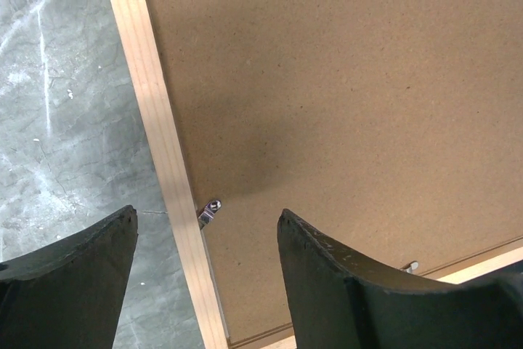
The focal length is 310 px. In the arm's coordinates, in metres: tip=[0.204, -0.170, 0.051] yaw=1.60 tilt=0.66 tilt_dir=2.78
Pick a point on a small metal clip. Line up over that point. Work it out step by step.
Small metal clip: pixel (213, 206)
Spot straight below the gripper: (196, 196)
Error right in the image ≈ 0.012 m
Error up in the image ≈ -0.010 m
Image right, in the arm's axes = (cos(yaw), sin(yaw)) = (cos(1.60), sin(1.60)) = (-0.029, 1.000)
Image up, in the arm's axes = (-sin(yaw), cos(yaw)) = (-1.000, -0.029)
Move = error right × image right + error up × image up = 0.012 × (-0.029, 1.000) + (-0.010) × (-1.000, -0.029) = (0.010, 0.012) m
Goal = tip + move = (0.204, -0.170) + (0.010, 0.012) = (0.214, -0.158) m
Length of the move = √(0.010² + 0.012²) = 0.016 m
Lined up before the move (within 0.02 m)? 0.016 < 0.02, so yes
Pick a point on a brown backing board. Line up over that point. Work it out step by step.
Brown backing board: pixel (350, 102)
Spot straight below the gripper: (196, 196)
Error right in the image ≈ 0.095 m
Error up in the image ≈ 0.050 m
Image right, in the arm's axes = (cos(yaw), sin(yaw)) = (cos(1.60), sin(1.60)) = (-0.029, 1.000)
Image up, in the arm's axes = (-sin(yaw), cos(yaw)) = (-1.000, -0.029)
Move = error right × image right + error up × image up = 0.095 × (-0.029, 1.000) + 0.050 × (-1.000, -0.029) = (-0.053, 0.094) m
Goal = tip + move = (0.204, -0.170) + (-0.053, 0.094) = (0.151, -0.076) m
Length of the move = √((-0.053)² + 0.094²) = 0.108 m
Lined up before the move (within 0.02 m)? 0.108 ≥ 0.02, so no
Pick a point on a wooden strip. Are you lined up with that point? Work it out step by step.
Wooden strip: pixel (131, 14)
Spot straight below the gripper: (196, 196)
Error right in the image ≈ -0.028 m
Error up in the image ≈ 0.088 m
Image right, in the arm's axes = (cos(yaw), sin(yaw)) = (cos(1.60), sin(1.60)) = (-0.029, 1.000)
Image up, in the arm's axes = (-sin(yaw), cos(yaw)) = (-1.000, -0.029)
Move = error right × image right + error up × image up = -0.028 × (-0.029, 1.000) + 0.088 × (-1.000, -0.029) = (-0.087, -0.031) m
Goal = tip + move = (0.204, -0.170) + (-0.087, -0.031) = (0.117, -0.201) m
Length of the move = √((-0.087)² + (-0.031)²) = 0.092 m
Lined up (within 0.02 m)? 0.092 ≥ 0.02, so no
